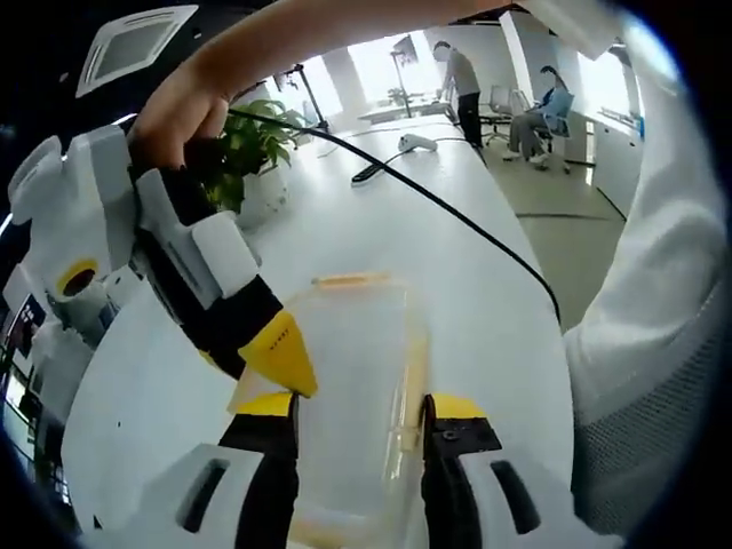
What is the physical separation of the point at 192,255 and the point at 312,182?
691 mm

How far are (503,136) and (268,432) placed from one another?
3.824 metres

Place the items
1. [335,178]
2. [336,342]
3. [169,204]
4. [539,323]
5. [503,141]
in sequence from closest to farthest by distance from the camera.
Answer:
[169,204]
[539,323]
[336,342]
[335,178]
[503,141]

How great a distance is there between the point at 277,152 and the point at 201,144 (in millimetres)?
478

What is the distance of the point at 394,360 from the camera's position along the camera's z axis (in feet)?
0.673

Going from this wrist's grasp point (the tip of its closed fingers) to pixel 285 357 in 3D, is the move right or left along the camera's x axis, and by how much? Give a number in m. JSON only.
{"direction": "left", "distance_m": 0.036}

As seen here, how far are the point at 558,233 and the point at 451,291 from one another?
5.280ft

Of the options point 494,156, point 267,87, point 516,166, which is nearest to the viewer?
point 516,166

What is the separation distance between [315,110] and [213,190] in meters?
2.021

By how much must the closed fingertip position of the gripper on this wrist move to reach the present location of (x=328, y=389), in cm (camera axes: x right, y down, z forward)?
(-2.9, 4.6, 7.7)

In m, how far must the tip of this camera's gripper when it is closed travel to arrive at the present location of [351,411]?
0.080

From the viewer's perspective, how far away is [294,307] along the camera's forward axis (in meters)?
0.296

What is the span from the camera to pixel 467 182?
0.416 meters

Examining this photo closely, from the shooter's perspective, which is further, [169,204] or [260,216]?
[260,216]

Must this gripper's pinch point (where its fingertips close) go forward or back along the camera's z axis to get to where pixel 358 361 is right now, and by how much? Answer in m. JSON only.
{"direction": "forward", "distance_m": 0.091}

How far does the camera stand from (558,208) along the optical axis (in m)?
1.392

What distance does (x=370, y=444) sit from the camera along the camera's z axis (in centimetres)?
15.6

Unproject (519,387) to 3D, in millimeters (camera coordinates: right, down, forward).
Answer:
(124, 83, 149)

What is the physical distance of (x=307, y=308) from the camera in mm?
288

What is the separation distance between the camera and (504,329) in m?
0.190

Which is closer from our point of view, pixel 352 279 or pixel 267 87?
pixel 352 279

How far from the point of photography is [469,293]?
0.232 m

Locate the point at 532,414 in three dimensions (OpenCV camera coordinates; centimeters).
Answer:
(12.8, 10.0, 12.9)

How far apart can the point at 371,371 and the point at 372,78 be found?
4.728 m

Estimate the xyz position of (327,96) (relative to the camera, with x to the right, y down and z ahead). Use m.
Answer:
(-0.690, -3.601, 3.637)

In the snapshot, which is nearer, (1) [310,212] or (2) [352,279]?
(2) [352,279]

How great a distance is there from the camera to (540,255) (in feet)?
3.805
